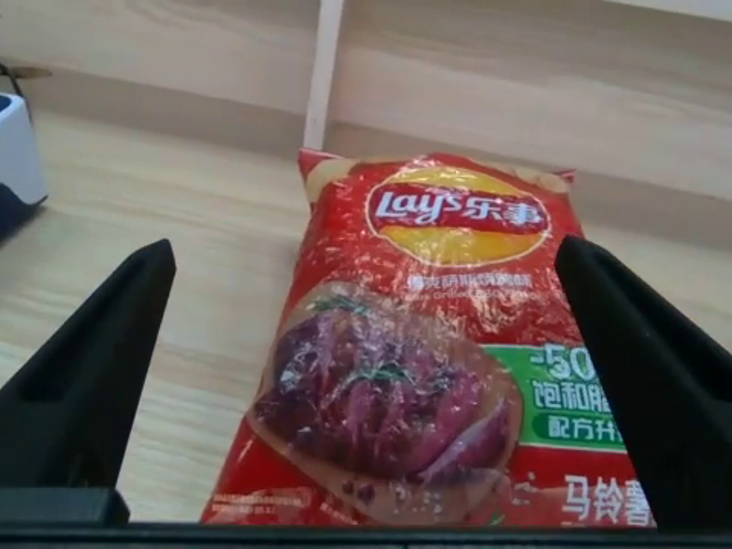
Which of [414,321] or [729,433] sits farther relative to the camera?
[414,321]

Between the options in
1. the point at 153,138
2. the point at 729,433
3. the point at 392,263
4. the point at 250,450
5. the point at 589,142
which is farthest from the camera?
the point at 589,142

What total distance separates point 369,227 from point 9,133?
0.721 feet

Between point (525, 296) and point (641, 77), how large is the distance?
1.329 feet

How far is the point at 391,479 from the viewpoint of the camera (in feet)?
0.535

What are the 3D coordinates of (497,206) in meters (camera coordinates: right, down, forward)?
(0.062, -0.032, 0.242)

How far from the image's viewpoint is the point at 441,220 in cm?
23.1

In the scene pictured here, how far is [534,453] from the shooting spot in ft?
0.557

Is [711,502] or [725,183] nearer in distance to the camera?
[711,502]

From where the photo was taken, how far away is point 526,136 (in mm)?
537

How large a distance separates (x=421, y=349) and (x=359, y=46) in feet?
1.341

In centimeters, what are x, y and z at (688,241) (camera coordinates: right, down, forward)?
(28.1, -2.8, 45.4)

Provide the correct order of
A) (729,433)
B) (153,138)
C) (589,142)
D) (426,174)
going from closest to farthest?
(729,433) → (426,174) → (153,138) → (589,142)

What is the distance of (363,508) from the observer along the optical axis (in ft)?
0.533

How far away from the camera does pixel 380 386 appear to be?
0.176m

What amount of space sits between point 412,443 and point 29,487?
0.125 metres

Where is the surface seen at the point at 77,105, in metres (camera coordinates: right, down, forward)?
(-0.289, -0.168, 0.481)

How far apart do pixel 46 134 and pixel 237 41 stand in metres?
0.223

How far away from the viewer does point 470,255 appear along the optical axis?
0.704ft

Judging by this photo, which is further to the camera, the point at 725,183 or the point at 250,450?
the point at 725,183

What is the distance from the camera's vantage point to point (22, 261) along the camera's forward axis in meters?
0.271

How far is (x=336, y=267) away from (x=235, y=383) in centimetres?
7.4

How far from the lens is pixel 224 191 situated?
38.2 cm
